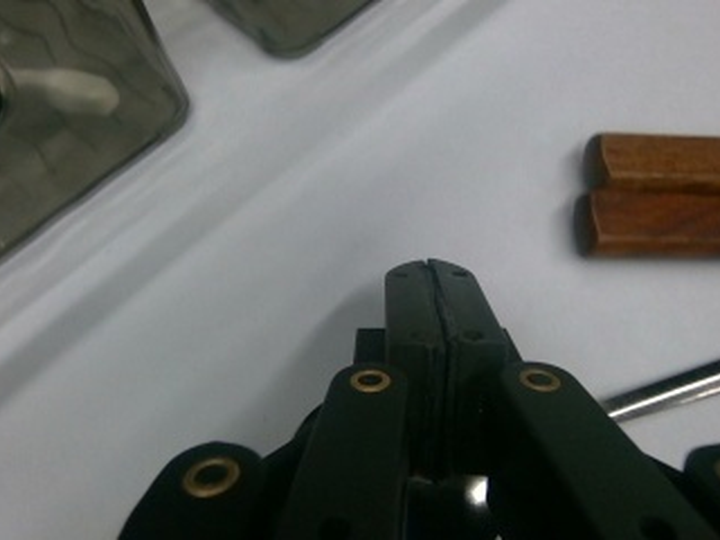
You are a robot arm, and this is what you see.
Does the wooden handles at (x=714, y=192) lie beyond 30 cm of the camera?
No.
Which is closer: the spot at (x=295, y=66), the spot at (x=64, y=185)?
spot at (x=64, y=185)
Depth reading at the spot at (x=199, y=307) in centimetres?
12.0
